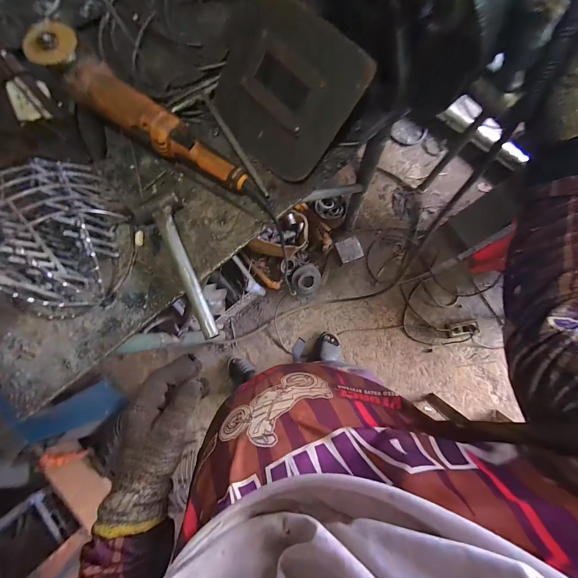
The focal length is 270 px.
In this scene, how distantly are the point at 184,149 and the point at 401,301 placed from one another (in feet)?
3.657

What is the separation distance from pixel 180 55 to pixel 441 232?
1176 millimetres

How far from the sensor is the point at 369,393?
0.338 metres

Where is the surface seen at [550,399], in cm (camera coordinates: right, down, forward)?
(20.6, 8.8, 21.6)

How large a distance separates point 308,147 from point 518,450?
0.408 m

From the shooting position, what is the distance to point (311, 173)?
1.378ft

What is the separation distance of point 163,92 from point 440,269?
1.219 metres

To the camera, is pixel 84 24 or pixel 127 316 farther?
pixel 84 24

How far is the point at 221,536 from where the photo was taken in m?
0.189

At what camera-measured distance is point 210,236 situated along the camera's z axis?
44.4 cm

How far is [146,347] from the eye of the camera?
681mm

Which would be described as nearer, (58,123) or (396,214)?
(58,123)

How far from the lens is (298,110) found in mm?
391

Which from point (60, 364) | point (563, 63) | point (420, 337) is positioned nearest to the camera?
point (563, 63)

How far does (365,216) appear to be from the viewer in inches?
51.14

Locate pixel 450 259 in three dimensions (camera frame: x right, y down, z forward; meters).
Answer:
(0.740, -0.135, 1.251)

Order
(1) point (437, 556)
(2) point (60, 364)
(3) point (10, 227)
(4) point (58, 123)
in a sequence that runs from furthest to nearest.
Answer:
(4) point (58, 123) → (2) point (60, 364) → (3) point (10, 227) → (1) point (437, 556)

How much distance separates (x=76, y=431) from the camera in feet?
3.969

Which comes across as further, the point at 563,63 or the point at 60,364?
the point at 60,364

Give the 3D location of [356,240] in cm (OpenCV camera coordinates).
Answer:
(29.3, -21.1, 119.6)

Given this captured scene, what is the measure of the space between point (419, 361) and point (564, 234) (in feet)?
3.529

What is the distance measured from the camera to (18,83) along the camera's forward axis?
18.48 inches

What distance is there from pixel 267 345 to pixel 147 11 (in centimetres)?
112.0
